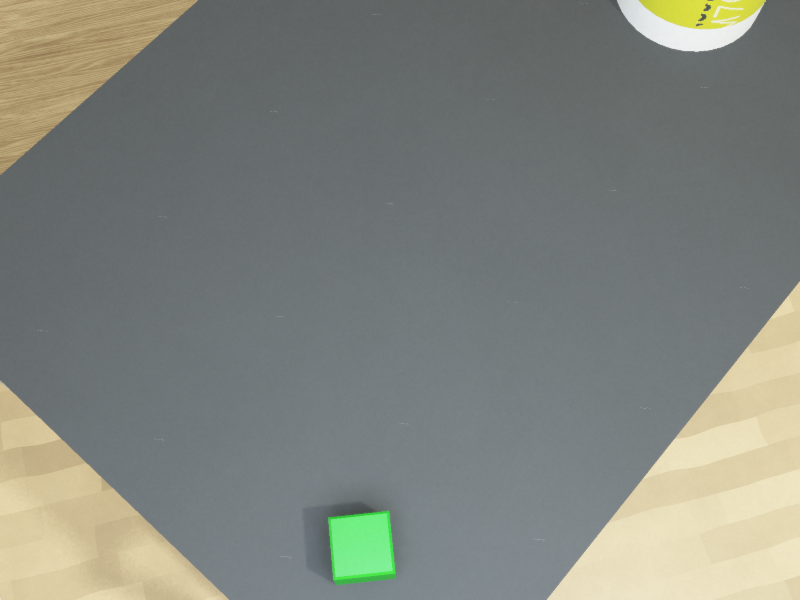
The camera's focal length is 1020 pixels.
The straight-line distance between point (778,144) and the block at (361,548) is 22.6 centimeters.
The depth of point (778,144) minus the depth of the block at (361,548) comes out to 7.4 centimeters.
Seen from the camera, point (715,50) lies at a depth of 41.7 centimeters.
